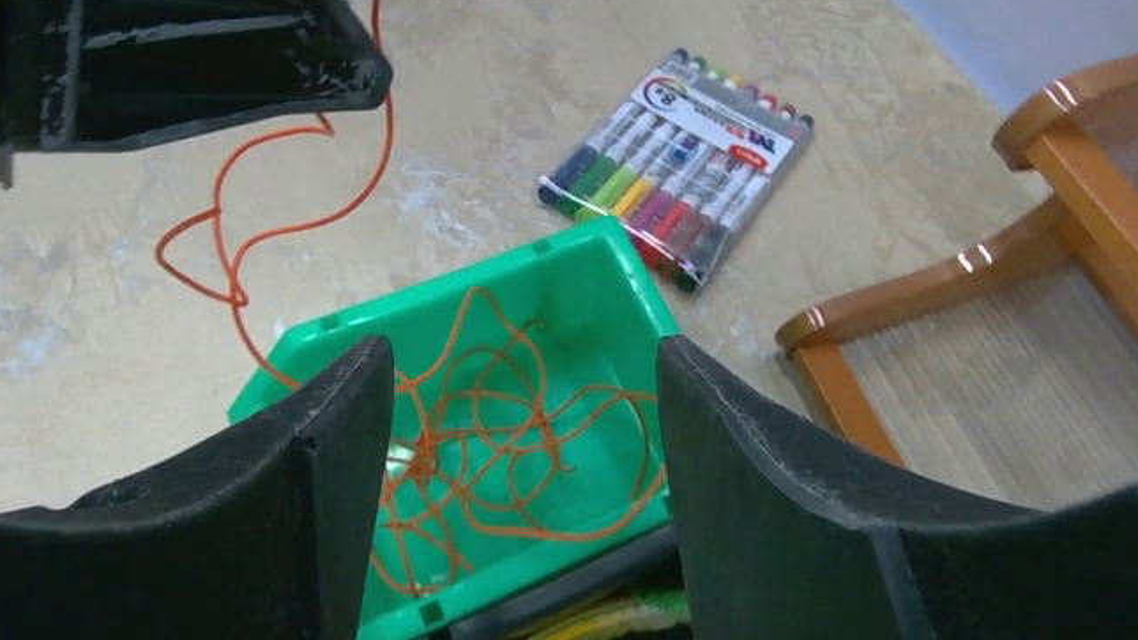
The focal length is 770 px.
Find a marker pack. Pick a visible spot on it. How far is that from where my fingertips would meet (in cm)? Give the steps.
Where the fingertips would meet: at (523, 349), depth ~ 15.0 cm
Marker pack: at (681, 161), depth ~ 42.2 cm
Ahead = object depth - fingertip depth = 42.2 - 15.0 = 27.2 cm
Right of the fingertips ~ 8.3 cm
Down from the fingertips ~ -7.5 cm
Total distance = sqrt(ahead**2 + right**2 + down**2) = sqrt(27.2**2 + 8.3**2 + (-7.5)**2) = 29.4 cm
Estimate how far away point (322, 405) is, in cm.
10.5
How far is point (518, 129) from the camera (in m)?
0.45
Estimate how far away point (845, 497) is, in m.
0.07
